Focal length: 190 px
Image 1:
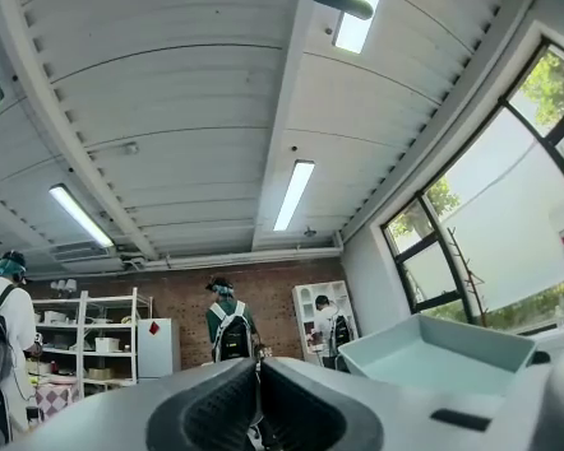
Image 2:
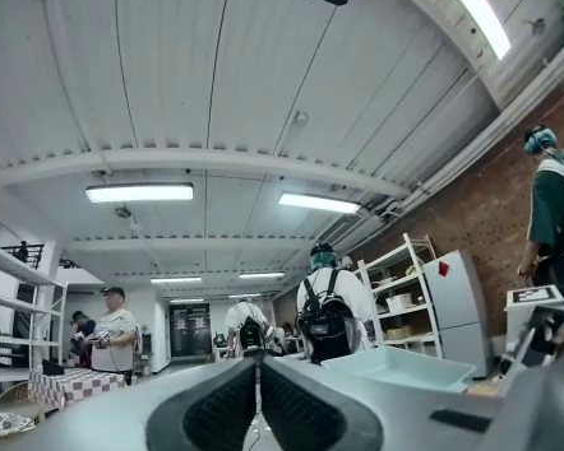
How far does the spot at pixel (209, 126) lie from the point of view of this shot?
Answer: 1.76 m
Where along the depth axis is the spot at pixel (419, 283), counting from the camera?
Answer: 2.89 m
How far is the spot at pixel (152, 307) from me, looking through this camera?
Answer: 4.36 m
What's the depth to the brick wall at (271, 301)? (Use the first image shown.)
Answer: 3.46 m
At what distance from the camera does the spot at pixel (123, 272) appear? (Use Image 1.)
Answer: 3.02 m
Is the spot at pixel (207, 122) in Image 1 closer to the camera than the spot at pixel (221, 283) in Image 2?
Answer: yes
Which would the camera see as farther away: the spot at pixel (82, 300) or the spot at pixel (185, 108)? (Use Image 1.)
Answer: the spot at pixel (82, 300)
